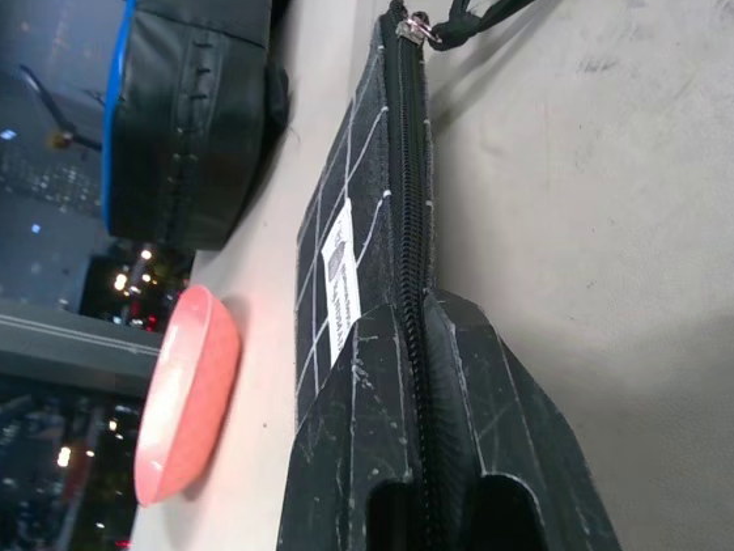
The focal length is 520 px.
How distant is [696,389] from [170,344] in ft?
1.20

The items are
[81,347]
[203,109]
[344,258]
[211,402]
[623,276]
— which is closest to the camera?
[623,276]

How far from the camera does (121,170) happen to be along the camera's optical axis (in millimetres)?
374

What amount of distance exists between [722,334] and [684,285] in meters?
0.01

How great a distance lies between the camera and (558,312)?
0.11 m

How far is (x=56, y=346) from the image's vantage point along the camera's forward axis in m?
0.78

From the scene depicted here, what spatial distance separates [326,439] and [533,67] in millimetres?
125

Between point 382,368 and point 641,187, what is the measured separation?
0.07 meters

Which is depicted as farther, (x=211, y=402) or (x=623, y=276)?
(x=211, y=402)

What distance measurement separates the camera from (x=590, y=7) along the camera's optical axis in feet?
0.44

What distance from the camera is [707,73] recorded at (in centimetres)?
10.0

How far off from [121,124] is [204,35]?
9.0cm

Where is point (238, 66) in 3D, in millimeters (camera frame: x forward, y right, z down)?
(374, -92, -151)

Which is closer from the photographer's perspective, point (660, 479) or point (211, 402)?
point (660, 479)

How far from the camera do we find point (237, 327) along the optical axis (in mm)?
330

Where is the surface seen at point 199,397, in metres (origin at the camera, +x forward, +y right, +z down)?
(0.293, -0.096, 0.070)

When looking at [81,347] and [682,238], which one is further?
[81,347]

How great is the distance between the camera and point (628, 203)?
10.5 cm

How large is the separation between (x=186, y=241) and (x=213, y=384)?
20.4 centimetres

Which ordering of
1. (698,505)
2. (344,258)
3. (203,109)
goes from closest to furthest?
(698,505) < (344,258) < (203,109)

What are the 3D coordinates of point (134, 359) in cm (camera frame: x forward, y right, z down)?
(78.2, -35.5, 12.8)

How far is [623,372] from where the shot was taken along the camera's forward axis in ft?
0.30

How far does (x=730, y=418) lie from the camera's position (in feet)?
0.25
